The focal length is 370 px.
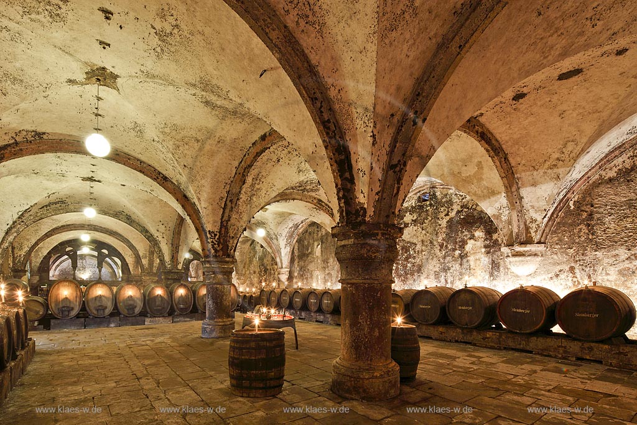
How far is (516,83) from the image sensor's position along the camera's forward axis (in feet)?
13.8

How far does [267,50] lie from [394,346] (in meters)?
3.60

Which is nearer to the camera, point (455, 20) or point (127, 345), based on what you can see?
point (455, 20)

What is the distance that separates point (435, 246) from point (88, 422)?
877 cm

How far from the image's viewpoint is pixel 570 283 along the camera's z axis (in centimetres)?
764

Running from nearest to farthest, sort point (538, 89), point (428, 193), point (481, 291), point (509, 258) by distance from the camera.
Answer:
point (538, 89) → point (481, 291) → point (509, 258) → point (428, 193)

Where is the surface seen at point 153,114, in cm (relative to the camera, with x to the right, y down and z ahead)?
(-279, -166, 623)

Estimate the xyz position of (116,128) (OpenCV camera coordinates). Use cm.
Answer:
(-388, -161, 707)

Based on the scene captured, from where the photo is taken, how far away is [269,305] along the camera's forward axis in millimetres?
12938

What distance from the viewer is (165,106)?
599 centimetres

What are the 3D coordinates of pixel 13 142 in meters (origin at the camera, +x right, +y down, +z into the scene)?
(-5.92, -1.35, 7.17)

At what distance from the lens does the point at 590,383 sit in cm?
434

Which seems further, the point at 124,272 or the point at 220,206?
the point at 124,272

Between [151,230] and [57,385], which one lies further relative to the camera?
[151,230]

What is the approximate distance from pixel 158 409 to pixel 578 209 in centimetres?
823

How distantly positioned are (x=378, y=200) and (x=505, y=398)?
2360mm

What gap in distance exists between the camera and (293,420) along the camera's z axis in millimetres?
3117

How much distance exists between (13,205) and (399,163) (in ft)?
40.4

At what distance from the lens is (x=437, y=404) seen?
3.51 m

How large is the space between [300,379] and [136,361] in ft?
9.10

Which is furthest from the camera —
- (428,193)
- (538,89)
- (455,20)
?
(428,193)

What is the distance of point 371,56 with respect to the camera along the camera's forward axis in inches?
142

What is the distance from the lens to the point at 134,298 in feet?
34.2
